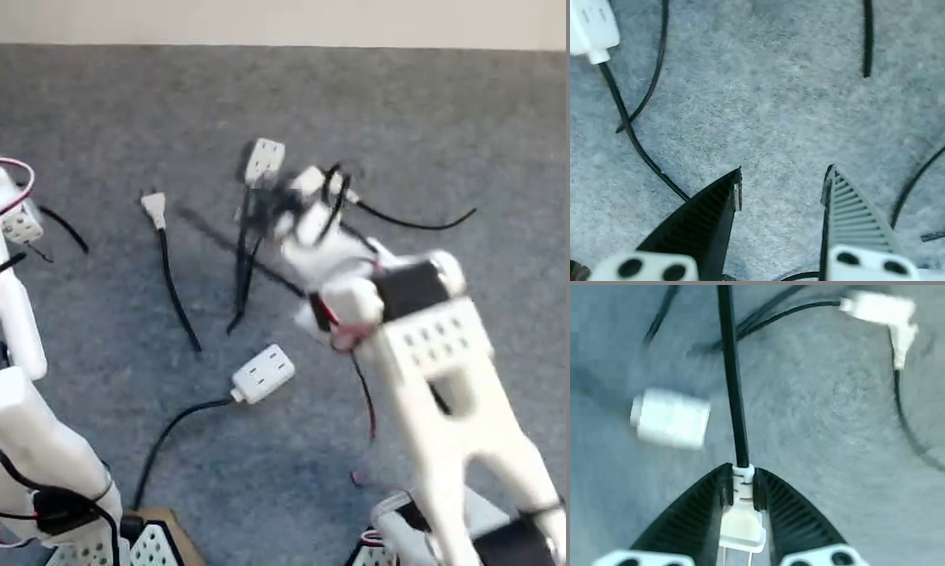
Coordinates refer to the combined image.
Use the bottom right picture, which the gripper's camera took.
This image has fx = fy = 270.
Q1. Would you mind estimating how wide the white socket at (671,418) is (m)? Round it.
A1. 0.06 m

